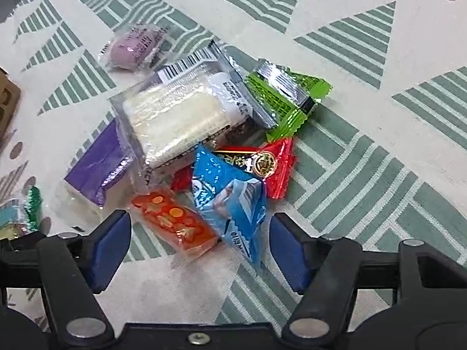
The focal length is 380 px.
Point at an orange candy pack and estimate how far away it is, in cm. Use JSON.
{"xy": [178, 222], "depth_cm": 19.4}
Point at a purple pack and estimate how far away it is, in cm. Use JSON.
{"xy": [99, 169], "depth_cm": 22.7}
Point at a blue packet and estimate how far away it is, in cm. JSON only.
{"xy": [229, 199], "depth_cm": 16.8}
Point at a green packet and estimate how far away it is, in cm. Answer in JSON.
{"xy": [285, 92], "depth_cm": 20.4}
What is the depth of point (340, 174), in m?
0.189
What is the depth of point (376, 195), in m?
0.174
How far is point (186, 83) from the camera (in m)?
0.214
